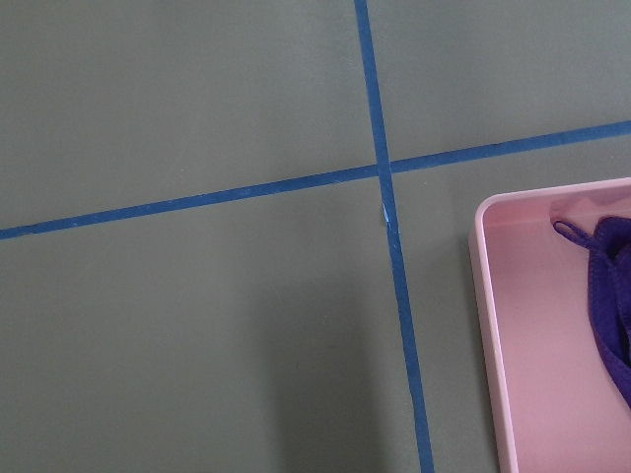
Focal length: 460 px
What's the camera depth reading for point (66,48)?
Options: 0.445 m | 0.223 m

0.445 m

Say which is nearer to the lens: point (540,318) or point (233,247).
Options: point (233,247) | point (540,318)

point (540,318)

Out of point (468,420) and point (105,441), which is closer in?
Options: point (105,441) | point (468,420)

point (468,420)

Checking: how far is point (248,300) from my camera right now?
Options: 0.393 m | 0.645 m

0.393 m

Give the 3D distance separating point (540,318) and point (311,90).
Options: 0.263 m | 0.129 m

0.263 m

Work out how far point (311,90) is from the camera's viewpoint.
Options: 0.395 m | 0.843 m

0.395 m

